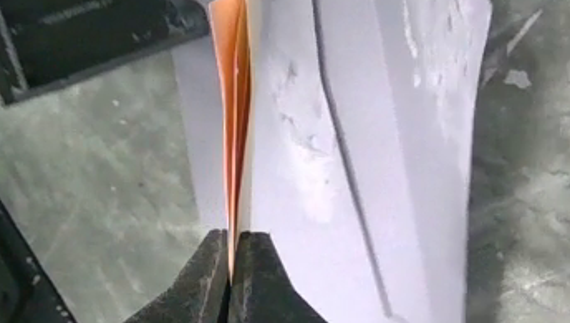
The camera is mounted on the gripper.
(1) Which is the closer of the two, point (532, 236) or point (267, 126)?
Solution: Point (532, 236) is nearer.
(2) Can you see whether point (260, 14) or point (83, 111) is farther from the camera?
Solution: Point (83, 111) lies farther out.
(3) what is distance of point (423, 103) to the camera
Solution: Estimated at 263 mm.
(4) For this image, determine the depth of point (408, 250).
Solution: Estimated at 270 mm.
(5) How far off is point (391, 146) from whoever took this picture?
Solution: Point (391, 146) sits about 272 mm away.
